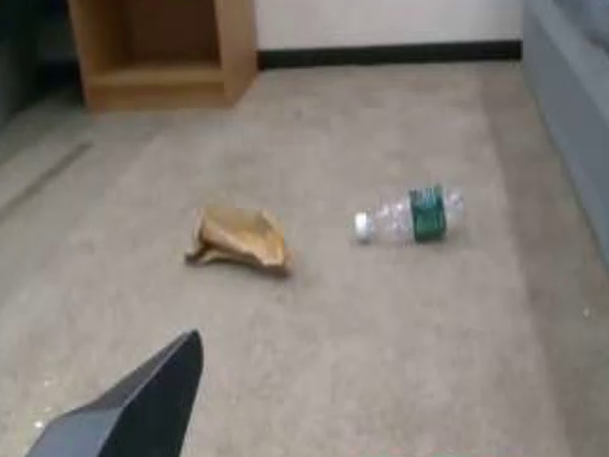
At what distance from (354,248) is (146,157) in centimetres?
60.6

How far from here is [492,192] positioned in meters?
1.084

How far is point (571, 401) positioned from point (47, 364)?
25.44 inches

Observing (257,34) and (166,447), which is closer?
(166,447)

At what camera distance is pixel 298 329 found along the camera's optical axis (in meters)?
0.828

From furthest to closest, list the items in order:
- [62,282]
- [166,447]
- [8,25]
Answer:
[8,25] → [62,282] → [166,447]

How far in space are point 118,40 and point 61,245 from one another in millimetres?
852

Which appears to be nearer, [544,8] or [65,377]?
[65,377]

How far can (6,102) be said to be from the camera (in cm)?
168.4

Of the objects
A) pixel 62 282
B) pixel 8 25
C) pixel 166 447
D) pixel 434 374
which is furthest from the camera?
pixel 8 25

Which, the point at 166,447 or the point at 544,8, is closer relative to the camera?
the point at 166,447

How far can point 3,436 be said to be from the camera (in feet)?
2.434

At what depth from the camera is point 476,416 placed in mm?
658

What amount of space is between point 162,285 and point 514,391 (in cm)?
53.3

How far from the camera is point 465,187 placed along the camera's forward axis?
3.657 feet

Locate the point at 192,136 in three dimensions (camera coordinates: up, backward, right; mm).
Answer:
(162, -1490, -251)

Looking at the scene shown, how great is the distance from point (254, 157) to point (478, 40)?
80.8 centimetres

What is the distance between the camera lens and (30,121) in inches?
66.43

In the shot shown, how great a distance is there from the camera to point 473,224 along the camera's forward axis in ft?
3.279

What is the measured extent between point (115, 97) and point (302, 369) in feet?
3.661

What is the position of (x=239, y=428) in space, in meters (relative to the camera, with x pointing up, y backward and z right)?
(-0.164, -0.695, -0.066)

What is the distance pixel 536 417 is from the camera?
0.641 metres

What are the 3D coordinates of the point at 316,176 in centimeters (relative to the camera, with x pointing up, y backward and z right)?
(7.8, -122.9, 3.1)
